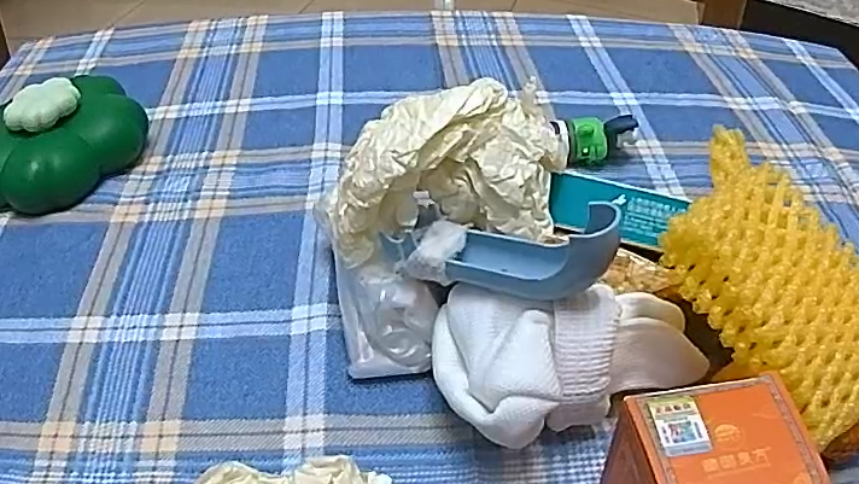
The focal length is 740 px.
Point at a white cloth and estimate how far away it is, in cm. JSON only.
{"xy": [516, 369], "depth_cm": 19.7}
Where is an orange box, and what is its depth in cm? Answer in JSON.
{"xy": [711, 473], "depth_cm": 16.4}
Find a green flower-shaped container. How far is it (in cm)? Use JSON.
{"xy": [34, 173], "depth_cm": 27.7}
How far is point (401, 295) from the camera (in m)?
0.226
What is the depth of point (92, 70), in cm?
38.4
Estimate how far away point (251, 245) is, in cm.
28.3
